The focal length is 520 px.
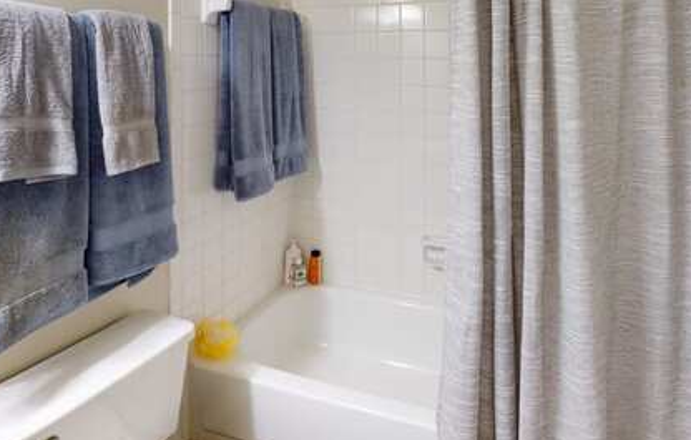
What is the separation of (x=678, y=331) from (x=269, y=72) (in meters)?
1.56

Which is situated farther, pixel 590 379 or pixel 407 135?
pixel 407 135

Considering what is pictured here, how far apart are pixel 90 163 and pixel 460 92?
88 centimetres

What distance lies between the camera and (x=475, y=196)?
1.06 metres

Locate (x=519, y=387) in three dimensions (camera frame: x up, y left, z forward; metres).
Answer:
(-0.34, -0.35, 1.09)

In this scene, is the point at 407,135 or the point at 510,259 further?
the point at 407,135

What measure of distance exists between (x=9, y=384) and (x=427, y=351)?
5.29 ft

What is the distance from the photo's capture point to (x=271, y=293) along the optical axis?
7.94ft

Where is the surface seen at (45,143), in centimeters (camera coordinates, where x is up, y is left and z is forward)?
(16, 63, 108)

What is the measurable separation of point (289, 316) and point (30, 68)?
159 cm

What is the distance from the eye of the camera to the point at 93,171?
1.25 metres

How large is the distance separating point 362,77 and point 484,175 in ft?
4.44

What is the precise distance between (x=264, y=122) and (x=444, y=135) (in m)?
0.76

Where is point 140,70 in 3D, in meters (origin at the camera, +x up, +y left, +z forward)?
(0.38, 0.52, 1.29)

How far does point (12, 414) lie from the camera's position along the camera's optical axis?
1.09 metres

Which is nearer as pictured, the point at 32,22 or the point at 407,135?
the point at 32,22

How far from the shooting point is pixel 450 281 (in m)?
1.12

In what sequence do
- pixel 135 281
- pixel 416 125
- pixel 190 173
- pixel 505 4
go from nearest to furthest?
pixel 505 4 → pixel 135 281 → pixel 190 173 → pixel 416 125

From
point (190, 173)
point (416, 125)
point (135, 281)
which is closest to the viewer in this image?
point (135, 281)

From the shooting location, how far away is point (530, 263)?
104 centimetres

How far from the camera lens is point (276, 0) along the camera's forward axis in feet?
7.38

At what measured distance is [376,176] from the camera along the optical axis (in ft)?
7.77

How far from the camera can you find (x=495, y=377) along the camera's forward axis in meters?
1.11
